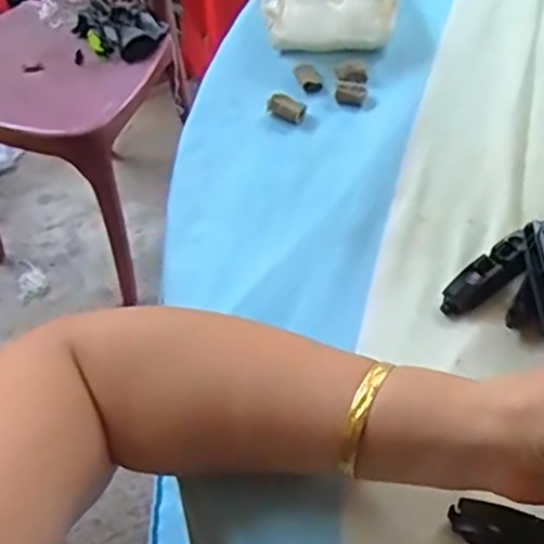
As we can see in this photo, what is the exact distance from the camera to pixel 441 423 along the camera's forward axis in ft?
0.88

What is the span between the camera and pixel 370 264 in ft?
1.37

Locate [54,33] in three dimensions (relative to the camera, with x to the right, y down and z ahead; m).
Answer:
(-0.406, -0.452, 1.351)

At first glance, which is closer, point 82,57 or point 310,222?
point 310,222

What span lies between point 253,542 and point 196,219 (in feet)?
0.69

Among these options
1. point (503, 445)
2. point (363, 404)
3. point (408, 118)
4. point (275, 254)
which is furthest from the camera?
point (408, 118)

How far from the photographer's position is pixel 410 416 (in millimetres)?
275

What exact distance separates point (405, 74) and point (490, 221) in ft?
0.55

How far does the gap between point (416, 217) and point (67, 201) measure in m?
1.44

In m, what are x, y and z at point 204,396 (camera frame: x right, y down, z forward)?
(-0.029, 0.054, 0.301)

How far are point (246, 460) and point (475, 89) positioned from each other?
34.2 cm

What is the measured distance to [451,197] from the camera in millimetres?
444

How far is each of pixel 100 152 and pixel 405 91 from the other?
807mm

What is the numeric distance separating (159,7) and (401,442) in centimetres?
118.1

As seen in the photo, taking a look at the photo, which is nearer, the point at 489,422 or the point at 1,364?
the point at 489,422

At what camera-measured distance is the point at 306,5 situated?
52.6 centimetres

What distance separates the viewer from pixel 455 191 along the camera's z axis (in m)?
0.45

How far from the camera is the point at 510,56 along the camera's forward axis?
533 millimetres

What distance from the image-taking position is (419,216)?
43.8cm

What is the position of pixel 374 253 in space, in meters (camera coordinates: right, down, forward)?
(0.064, -0.012, 0.422)

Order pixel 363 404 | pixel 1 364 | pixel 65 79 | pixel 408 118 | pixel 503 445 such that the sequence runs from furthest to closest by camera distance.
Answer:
1. pixel 65 79
2. pixel 408 118
3. pixel 1 364
4. pixel 363 404
5. pixel 503 445

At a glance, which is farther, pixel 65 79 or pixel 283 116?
pixel 65 79

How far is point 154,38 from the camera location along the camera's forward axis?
127.2 cm
